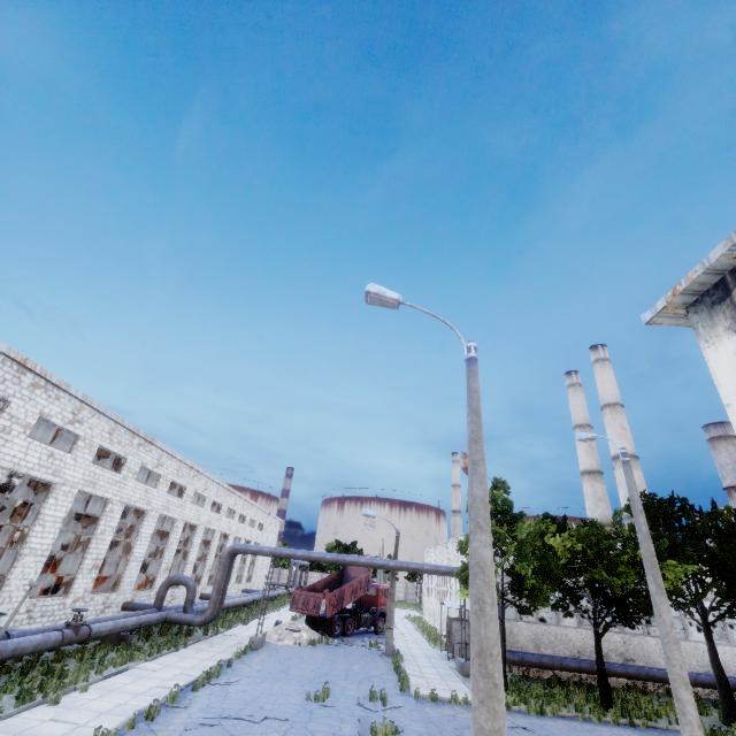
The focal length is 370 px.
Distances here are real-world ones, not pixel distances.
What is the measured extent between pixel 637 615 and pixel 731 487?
89264 millimetres

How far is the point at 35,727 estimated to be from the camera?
988cm

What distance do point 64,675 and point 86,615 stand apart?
1028cm

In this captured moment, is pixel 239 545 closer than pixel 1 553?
Yes

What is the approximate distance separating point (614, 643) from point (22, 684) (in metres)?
29.7

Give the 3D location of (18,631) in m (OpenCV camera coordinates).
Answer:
(-13.19, 9.97, 13.91)

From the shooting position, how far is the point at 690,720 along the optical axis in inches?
356

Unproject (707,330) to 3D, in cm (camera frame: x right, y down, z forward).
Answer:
(655, -72, 709)

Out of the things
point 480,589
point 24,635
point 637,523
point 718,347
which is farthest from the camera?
point 24,635

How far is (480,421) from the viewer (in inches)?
275

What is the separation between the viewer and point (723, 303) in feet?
22.3

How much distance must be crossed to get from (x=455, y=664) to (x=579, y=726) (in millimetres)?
8873

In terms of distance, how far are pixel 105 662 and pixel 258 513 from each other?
37.3 meters

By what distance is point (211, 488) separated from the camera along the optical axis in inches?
1436

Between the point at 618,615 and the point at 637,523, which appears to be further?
the point at 618,615

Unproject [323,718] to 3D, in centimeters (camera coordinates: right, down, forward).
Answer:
(-152, 1202, 1263)

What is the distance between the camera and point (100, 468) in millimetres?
21688

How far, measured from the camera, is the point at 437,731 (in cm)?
1253

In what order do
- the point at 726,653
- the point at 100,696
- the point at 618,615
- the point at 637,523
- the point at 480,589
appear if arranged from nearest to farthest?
the point at 480,589
the point at 637,523
the point at 100,696
the point at 618,615
the point at 726,653

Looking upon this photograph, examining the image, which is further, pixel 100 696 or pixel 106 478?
pixel 106 478

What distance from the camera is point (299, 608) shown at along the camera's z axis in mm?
27516

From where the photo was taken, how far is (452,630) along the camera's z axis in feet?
82.8

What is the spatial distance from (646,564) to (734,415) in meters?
6.88
